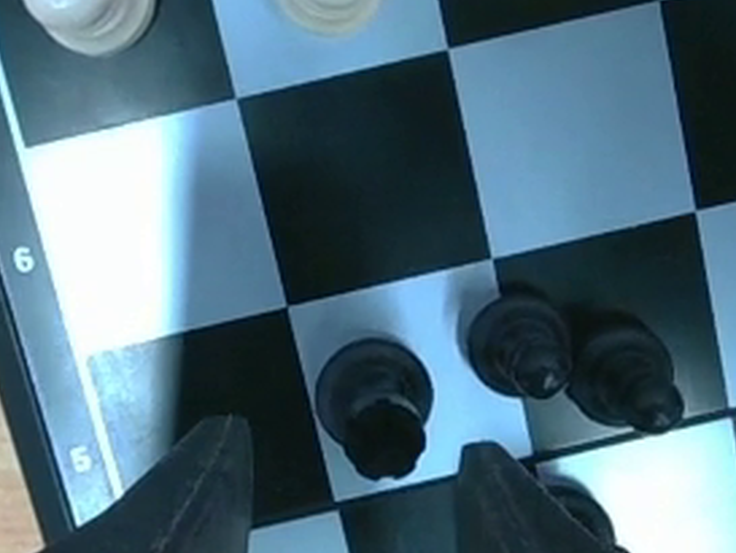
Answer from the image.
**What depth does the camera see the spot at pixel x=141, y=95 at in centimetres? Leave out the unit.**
16.8

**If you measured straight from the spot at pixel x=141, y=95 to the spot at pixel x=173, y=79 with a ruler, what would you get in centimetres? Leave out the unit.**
0.5

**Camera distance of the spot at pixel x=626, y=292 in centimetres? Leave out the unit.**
17.7

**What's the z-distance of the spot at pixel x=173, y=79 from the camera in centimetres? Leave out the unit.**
16.8

